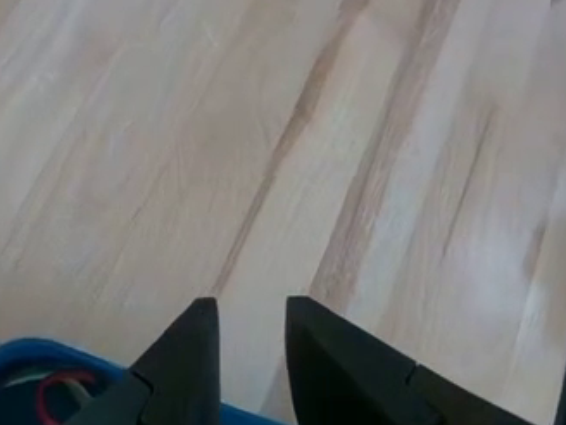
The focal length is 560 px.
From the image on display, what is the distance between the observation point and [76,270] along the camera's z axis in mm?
227

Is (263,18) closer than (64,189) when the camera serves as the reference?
No

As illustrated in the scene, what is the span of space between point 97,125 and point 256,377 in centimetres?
13.7

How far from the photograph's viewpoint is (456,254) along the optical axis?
338 millimetres

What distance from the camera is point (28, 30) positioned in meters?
0.232

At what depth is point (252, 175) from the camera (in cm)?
27.9

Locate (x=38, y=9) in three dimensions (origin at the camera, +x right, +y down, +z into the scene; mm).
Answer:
(-109, -91, 236)

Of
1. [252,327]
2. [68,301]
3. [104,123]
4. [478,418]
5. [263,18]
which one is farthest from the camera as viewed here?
[263,18]

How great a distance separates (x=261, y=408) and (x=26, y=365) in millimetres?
113

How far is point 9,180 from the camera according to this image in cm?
21.8

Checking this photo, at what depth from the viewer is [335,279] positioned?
0.962ft

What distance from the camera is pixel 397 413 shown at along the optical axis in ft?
0.212

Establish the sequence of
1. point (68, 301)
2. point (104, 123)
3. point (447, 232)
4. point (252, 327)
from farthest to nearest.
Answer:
1. point (447, 232)
2. point (252, 327)
3. point (104, 123)
4. point (68, 301)

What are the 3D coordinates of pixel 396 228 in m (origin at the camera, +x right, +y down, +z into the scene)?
(0.060, 0.009, 0.319)

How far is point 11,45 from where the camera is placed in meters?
0.227

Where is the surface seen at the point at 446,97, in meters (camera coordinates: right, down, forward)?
(0.096, -0.069, 0.355)

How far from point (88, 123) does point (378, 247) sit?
0.165 m

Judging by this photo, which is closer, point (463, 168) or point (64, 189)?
point (64, 189)

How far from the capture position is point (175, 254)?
25.1 cm

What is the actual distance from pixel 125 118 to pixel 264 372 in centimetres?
13.5

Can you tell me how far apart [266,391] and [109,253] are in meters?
0.098

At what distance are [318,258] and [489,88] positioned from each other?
173mm

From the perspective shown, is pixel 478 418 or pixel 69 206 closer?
pixel 478 418
